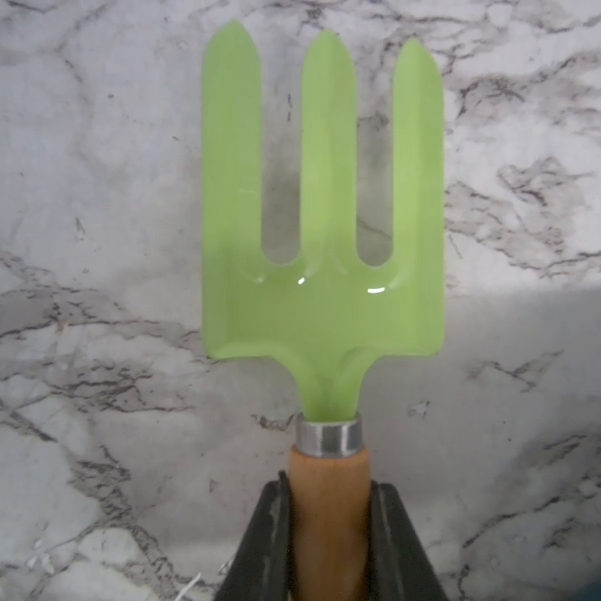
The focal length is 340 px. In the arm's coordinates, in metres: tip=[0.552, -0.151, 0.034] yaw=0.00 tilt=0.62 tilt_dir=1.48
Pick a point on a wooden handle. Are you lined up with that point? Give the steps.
Wooden handle: at (327, 483)
Spot straight below the gripper: (324, 497)
Offset right in the image ≈ 0.000 m
Offset up in the image ≈ 0.010 m
Image right, in the arm's axes = (cos(yaw), sin(yaw)) = (cos(0.00), sin(0.00)) = (1.000, 0.000)
Image up, in the arm's axes = (-sin(yaw), cos(yaw)) = (0.000, 1.000)
Move = offset right * image right + offset up * image up = 0.000 * (1.000, 0.000) + 0.010 * (0.000, 1.000) = (0.000, 0.010) m
New position = tip + move = (0.552, -0.151) + (0.000, 0.010) = (0.552, -0.141) m
Distance to move = sqrt(0.000^2 + 0.010^2) = 0.010 m
Lined up (within 0.02 m)? 0.010 < 0.02, so yes
